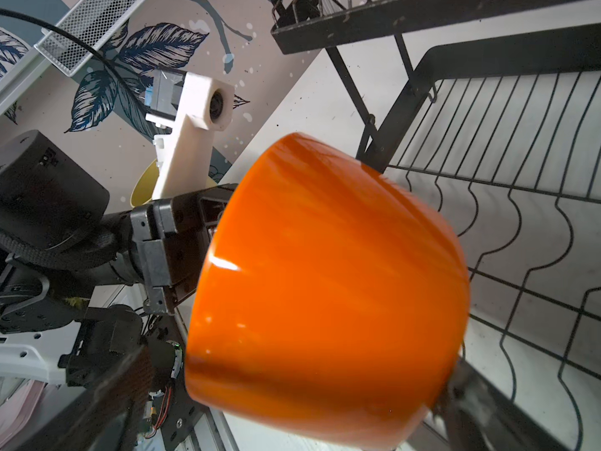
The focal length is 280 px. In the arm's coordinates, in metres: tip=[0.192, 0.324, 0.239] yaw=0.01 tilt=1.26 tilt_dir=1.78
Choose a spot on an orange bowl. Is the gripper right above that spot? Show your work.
Orange bowl: at (331, 310)
Going straight down, the gripper lands at: (288, 360)
Offset right in the picture: about 0.025 m
Offset up in the picture: about 0.004 m
Picture right, in the arm's axes = (cos(yaw), sin(yaw)) = (cos(0.01), sin(0.01)) = (1.000, 0.010)
Picture up, in the arm's axes = (-sin(yaw), cos(yaw)) = (-0.010, 1.000)
Move = offset right * picture right + offset up * picture up = 0.025 * (1.000, 0.010) + 0.004 * (-0.010, 1.000) = (0.025, 0.004) m
Target = tip + move = (0.192, 0.324) + (0.025, 0.004) = (0.217, 0.328) m
Distance to move = sqrt(0.025^2 + 0.004^2) = 0.025 m
Lined up (within 0.02 m)? 0.025 >= 0.02, so no
